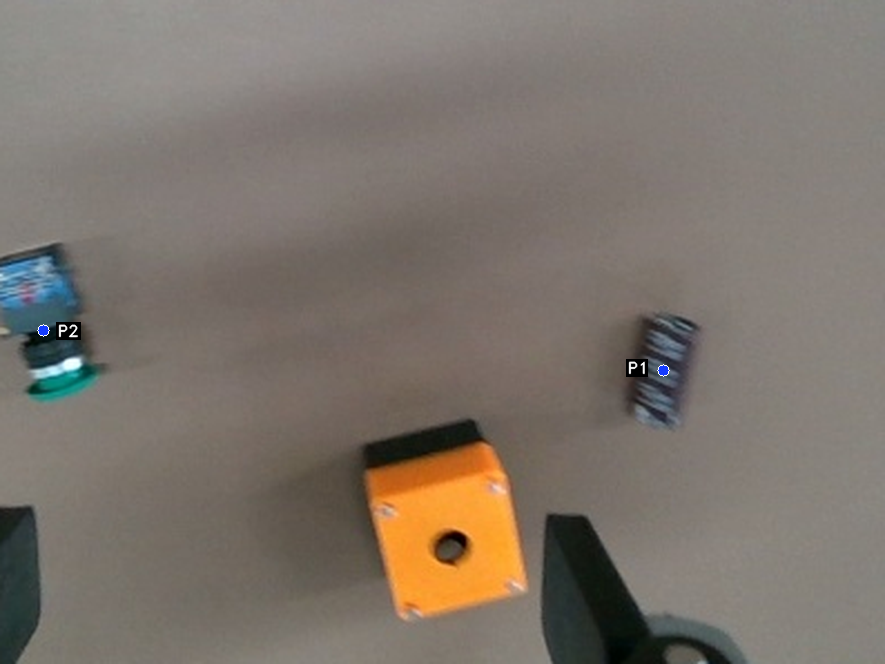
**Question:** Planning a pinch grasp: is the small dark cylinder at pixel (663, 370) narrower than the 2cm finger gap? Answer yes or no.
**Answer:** no

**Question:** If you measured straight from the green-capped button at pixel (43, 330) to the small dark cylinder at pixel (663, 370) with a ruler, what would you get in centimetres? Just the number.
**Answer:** 34.7

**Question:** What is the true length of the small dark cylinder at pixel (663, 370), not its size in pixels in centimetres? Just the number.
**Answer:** 6.6

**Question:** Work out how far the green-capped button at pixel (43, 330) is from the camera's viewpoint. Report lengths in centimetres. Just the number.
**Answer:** 45.9

